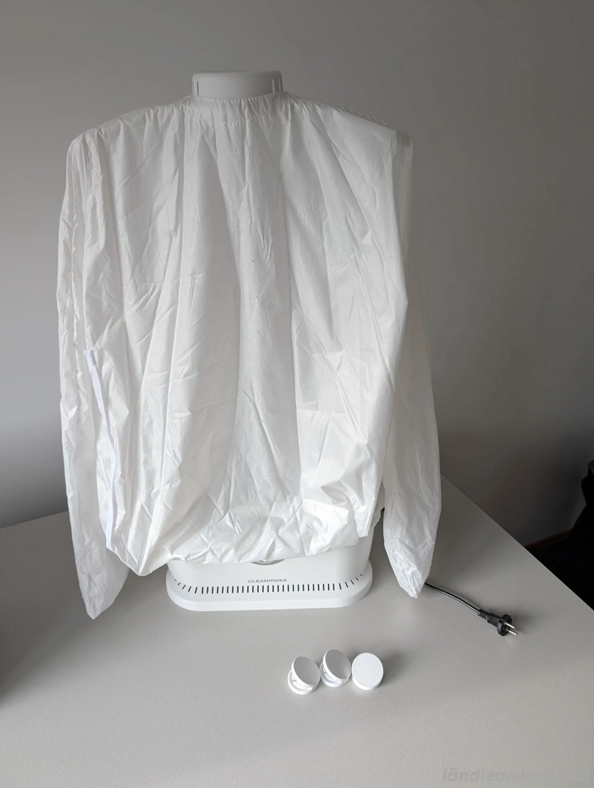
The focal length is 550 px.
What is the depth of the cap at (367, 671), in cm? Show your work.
Opposite edges: (367, 652), (367, 690)
Physical size ≈ 6.2 cm
Size in pixels = 690 - 652 = 38 px
Distance = focal length · physical size / size in pixels = 550 · 6.2 / 38 = 89.7 cm
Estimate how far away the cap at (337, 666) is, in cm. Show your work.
Opposite edges: (335, 649), (335, 687)
Physical size ≈ 6.3 cm
Size in pixels = 687 - 649 = 38 px
Distance = focal length · physical size / size in pixels = 550 · 6.3 / 38 = 91.2 cm
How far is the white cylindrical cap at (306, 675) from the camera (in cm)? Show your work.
Opposite edges: (302, 656), (302, 694)
Physical size ≈ 6.2 cm
Size in pixels = 694 - 656 = 38 px
Distance = focal length · physical size / size in pixels = 550 · 6.2 / 38 = 89.7 cm
